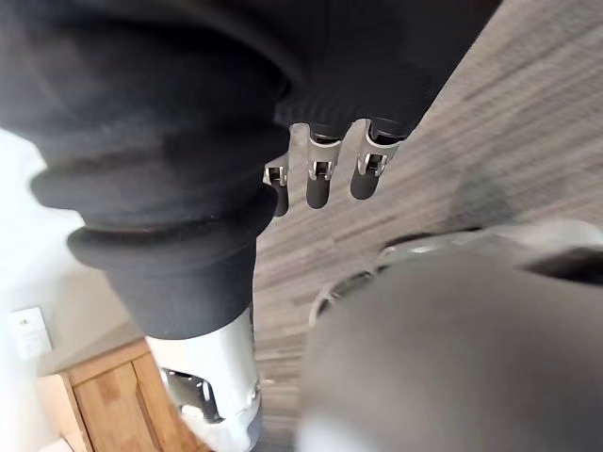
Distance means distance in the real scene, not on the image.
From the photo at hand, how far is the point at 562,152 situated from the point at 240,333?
0.591 m

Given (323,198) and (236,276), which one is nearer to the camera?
(236,276)

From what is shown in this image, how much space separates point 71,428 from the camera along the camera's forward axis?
71.8 centimetres

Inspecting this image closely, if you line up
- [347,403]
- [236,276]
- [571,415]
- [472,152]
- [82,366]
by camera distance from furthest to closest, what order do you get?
[82,366] > [472,152] > [347,403] > [571,415] > [236,276]

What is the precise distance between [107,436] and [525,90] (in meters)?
1.149

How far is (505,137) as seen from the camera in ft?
1.565

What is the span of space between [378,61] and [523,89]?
1.823 ft

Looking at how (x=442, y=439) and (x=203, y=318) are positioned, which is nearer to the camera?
(x=203, y=318)

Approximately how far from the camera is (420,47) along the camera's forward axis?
65 mm

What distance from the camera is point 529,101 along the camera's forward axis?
1.484ft

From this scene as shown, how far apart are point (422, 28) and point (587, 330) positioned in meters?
0.177

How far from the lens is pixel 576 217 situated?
446 mm

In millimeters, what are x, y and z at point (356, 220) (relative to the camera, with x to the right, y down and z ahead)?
(144, -37, 652)

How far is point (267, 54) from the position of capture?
5.0 centimetres

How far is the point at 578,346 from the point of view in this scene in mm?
141

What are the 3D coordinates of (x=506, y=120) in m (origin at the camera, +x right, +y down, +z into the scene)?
(0.354, -0.195, 0.472)

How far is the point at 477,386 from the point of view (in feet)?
0.496

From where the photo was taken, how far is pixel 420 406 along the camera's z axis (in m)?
0.161

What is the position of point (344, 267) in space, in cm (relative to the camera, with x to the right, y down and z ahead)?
(12.3, 7.5, 69.6)

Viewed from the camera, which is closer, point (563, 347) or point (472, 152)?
point (563, 347)

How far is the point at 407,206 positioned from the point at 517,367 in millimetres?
468

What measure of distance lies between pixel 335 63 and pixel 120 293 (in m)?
0.072

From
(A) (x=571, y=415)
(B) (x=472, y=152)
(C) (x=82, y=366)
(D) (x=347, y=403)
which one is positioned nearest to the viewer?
(A) (x=571, y=415)
